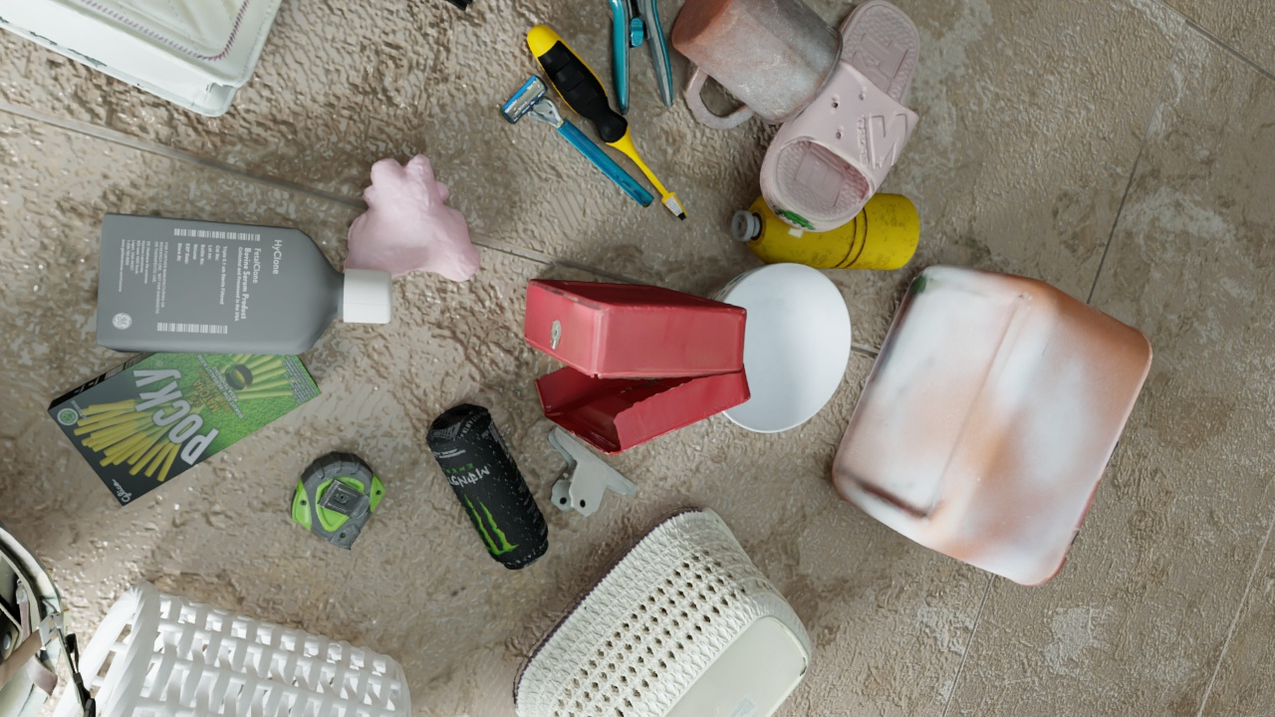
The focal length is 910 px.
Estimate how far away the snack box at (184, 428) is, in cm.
63.0
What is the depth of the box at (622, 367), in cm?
69.5
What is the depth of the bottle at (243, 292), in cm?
59.9
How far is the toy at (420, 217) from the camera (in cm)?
65.2
